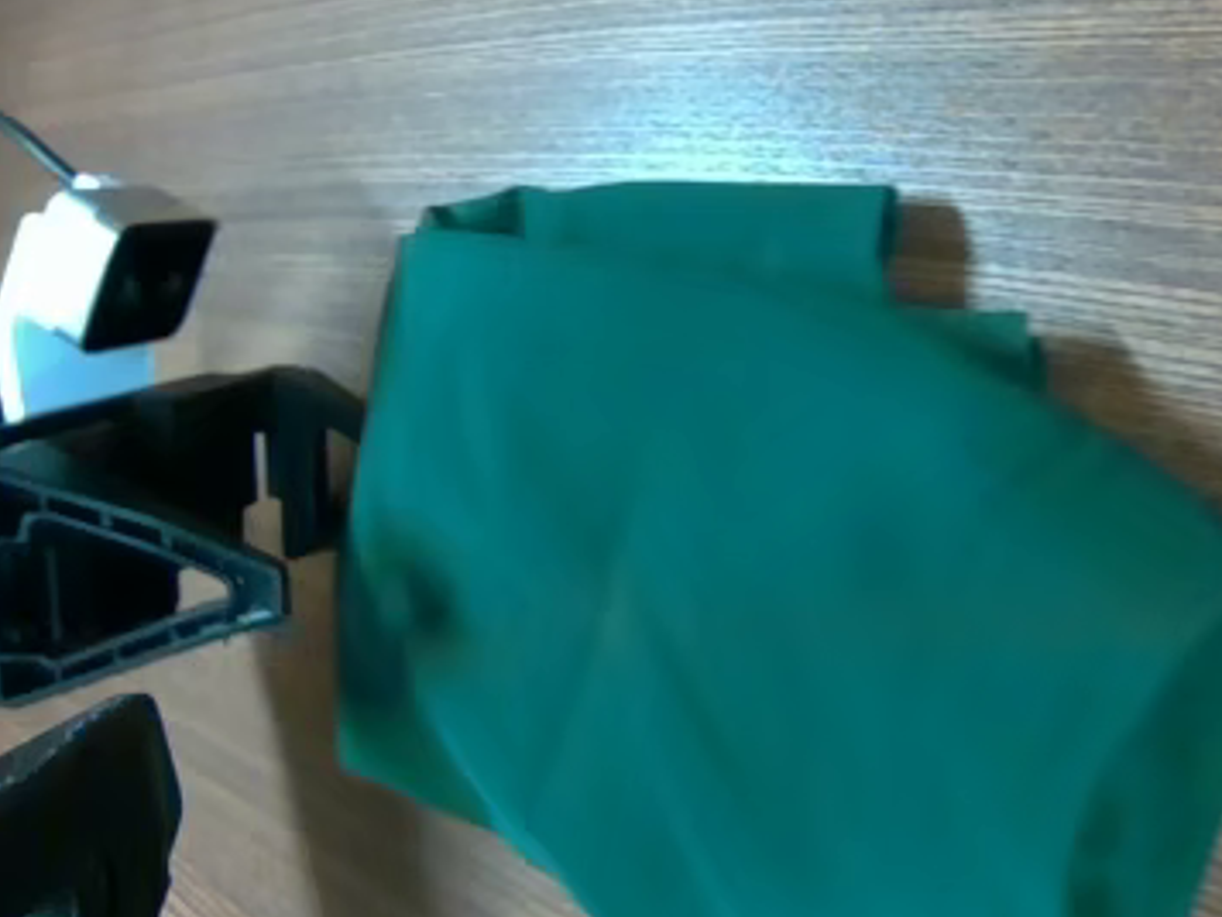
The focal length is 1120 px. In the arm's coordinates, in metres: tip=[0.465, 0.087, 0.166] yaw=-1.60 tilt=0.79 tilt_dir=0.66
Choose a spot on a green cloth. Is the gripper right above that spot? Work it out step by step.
Green cloth: pixel (808, 637)
Where the gripper would land: (1135, 627)
Gap right in the picture ≈ -0.070 m
Gap up in the picture ≈ -0.005 m
Picture right, in the arm's axes = (cos(yaw), sin(yaw)) = (cos(-1.60), sin(-1.60)) = (-0.029, -1.000)
Picture up, in the arm's axes = (-sin(yaw), cos(yaw)) = (1.000, -0.029)
Move = gap right * picture right + gap up * picture up = -0.070 * (-0.029, -1.000) + (-0.005) * (1.000, -0.029) = (-0.003, 0.070) m
New position = tip + move = (0.465, 0.087) + (-0.003, 0.070) = (0.462, 0.157) m
Length of the move = sqrt((-0.003)^2 + 0.070^2) = 0.070 m
Lined up (within 0.02 m)? 0.070 >= 0.02, so no
